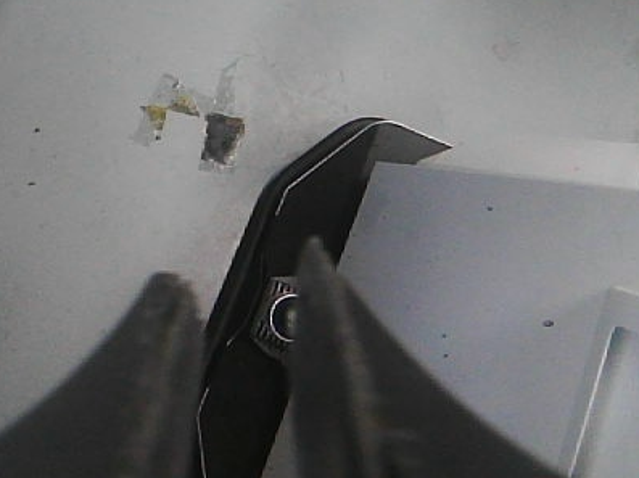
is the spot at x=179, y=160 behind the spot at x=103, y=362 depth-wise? Yep.
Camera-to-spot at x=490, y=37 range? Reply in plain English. The estimated depth of the spot at x=490, y=37 from the camera is 106.3 cm.
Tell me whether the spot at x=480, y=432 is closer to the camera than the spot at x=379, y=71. Yep.
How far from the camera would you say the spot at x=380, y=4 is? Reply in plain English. The z-distance from the camera to the spot at x=380, y=4 is 103.3 cm.
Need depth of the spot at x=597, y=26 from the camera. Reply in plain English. The spot at x=597, y=26 is at a depth of 109.6 cm.
